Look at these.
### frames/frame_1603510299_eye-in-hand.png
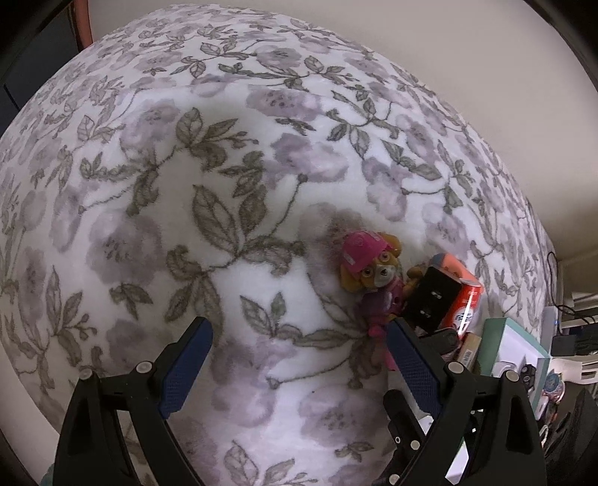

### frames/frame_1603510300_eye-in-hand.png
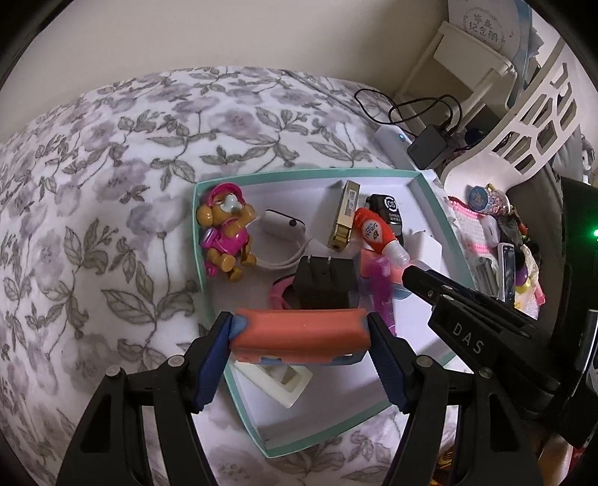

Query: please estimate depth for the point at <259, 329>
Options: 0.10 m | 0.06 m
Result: 0.10 m
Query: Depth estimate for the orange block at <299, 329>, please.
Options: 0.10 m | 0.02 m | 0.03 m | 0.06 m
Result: 0.10 m
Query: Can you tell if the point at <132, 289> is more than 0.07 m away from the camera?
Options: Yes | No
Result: Yes
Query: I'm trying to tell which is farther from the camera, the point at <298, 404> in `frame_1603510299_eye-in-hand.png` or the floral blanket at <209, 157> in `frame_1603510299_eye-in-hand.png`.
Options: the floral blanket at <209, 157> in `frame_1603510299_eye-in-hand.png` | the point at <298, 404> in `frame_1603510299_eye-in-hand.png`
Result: the floral blanket at <209, 157> in `frame_1603510299_eye-in-hand.png`
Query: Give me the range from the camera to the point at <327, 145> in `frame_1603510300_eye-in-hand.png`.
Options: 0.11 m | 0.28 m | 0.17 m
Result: 0.28 m
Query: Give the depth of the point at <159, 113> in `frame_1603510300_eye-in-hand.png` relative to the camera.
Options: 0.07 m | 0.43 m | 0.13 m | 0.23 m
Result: 0.23 m
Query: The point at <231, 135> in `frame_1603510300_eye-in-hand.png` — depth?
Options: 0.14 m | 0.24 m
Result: 0.24 m
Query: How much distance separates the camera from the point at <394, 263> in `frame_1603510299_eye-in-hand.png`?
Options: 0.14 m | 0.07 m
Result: 0.14 m
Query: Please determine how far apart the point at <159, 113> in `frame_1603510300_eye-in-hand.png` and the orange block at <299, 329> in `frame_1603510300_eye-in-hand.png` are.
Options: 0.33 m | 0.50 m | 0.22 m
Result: 0.33 m
